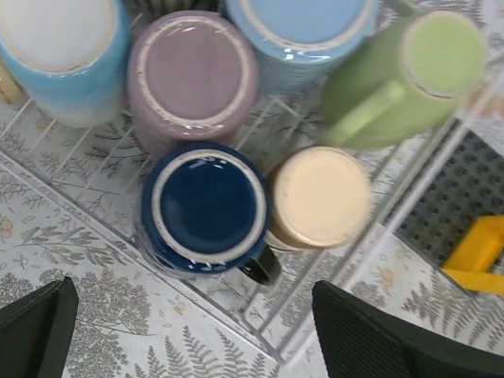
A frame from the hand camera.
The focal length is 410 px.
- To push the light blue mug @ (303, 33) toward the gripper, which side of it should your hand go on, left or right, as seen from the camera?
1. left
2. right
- 2
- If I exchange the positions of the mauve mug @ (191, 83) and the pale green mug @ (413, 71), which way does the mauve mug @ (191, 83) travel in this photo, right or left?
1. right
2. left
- 1
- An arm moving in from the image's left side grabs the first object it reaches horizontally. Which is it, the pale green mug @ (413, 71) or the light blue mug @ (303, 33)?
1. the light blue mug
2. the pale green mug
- 1
